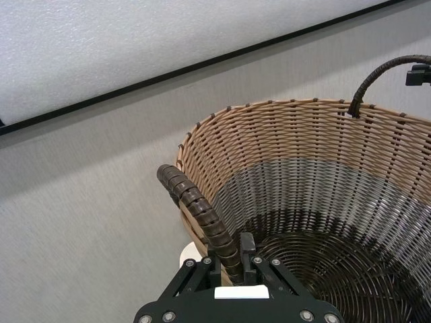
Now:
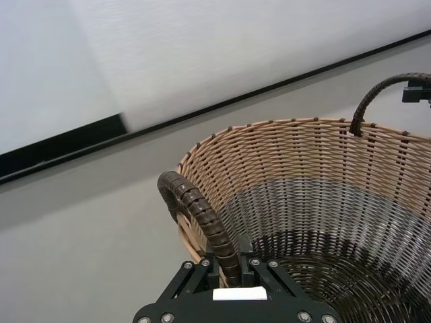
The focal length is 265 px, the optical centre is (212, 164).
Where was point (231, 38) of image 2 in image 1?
out of view
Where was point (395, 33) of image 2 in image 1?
out of view
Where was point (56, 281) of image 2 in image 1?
[27, 244]
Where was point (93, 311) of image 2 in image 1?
[70, 277]
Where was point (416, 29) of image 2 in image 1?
out of view
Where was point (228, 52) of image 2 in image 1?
out of view
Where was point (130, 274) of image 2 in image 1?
[110, 240]
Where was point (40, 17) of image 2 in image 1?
out of view
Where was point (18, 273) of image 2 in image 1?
out of view
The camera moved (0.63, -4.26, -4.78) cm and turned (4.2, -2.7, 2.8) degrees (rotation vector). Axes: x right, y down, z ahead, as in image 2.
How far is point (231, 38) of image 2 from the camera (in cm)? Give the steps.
Same point in image 1: out of view, so can't triangulate
Depth by eye ≈ 53.2 cm
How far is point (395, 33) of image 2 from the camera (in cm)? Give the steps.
Same point in image 1: out of view, so can't triangulate
Depth by eye ≈ 69.0 cm
